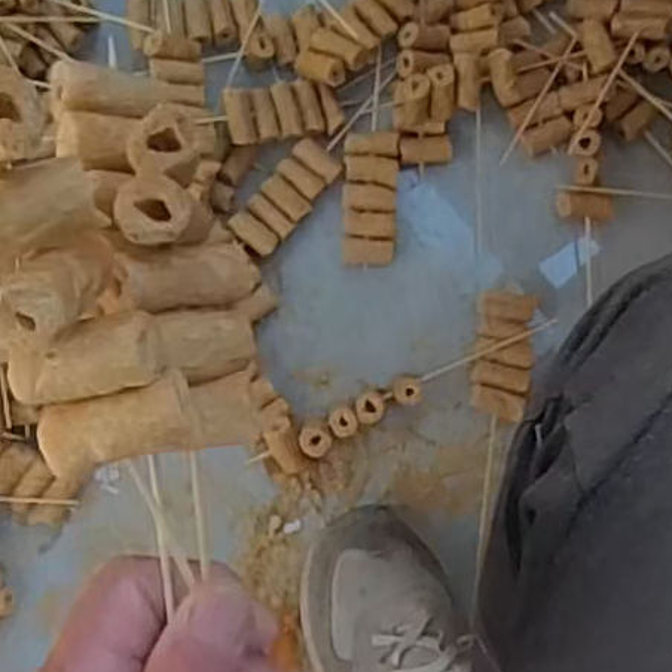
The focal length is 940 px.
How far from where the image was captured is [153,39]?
62.7 centimetres

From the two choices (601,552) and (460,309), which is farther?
(460,309)

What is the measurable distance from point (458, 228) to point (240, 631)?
46.3cm

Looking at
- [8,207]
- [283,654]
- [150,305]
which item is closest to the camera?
[8,207]

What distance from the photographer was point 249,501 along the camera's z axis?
0.651 m

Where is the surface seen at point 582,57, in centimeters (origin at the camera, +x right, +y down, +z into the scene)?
(17.3, -19.7, 65.8)

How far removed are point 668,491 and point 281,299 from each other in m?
0.438

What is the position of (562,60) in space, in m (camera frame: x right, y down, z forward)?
(0.161, -0.196, 0.663)

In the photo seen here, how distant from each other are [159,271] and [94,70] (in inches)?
3.08

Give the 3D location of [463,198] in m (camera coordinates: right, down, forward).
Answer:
(0.091, -0.099, 0.673)

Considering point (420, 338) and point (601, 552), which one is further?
point (420, 338)

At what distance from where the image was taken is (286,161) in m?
0.658

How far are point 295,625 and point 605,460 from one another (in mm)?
426

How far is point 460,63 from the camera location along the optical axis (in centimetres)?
63.2

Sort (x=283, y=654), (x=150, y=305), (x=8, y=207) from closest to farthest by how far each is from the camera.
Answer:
(x=8, y=207) < (x=150, y=305) < (x=283, y=654)

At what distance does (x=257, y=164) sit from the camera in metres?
0.667

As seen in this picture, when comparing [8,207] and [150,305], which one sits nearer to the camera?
[8,207]

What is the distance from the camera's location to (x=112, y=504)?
0.647 meters

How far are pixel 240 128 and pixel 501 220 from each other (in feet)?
0.651

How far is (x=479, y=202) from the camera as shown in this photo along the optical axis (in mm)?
674

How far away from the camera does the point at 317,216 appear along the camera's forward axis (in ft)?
2.163

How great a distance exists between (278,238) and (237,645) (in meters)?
0.430

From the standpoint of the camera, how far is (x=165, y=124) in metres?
0.243
